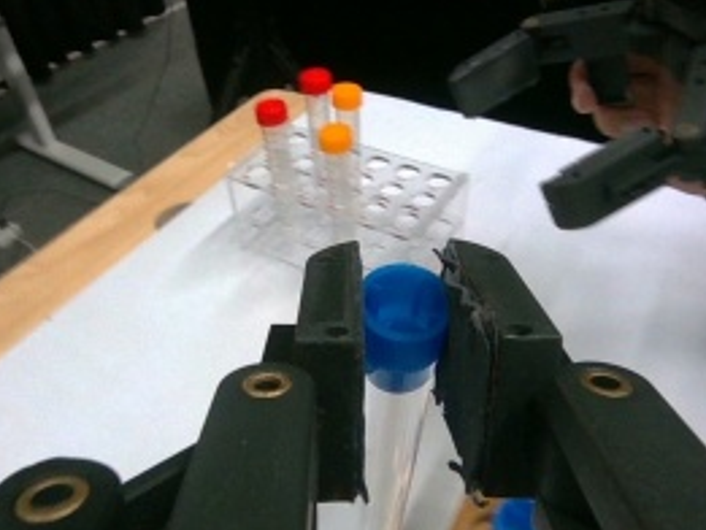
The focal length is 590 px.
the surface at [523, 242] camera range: 45.9 cm
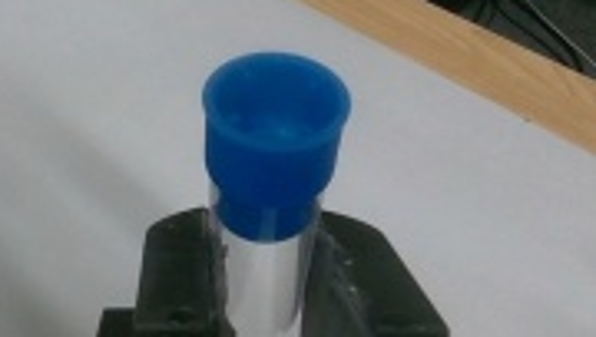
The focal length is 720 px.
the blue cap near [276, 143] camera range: 6.8 cm
